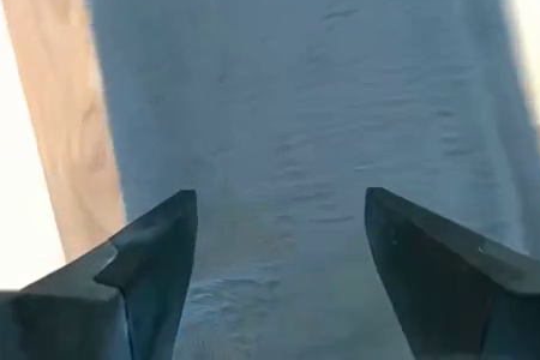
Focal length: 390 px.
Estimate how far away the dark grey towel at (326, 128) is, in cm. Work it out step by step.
Real size ≈ 19.4 cm
Edge pixels: (120, 165), (522, 94)
Apparent size = sqrt((522 - 120)^2 + (165 - 94)^2) = 408 px
Distance from the camera = focal length * real size / apparent size = 390 * 19.4 / 408 = 18.5 cm
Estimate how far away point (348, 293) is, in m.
0.175
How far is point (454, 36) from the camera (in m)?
0.187
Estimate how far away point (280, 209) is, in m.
0.172
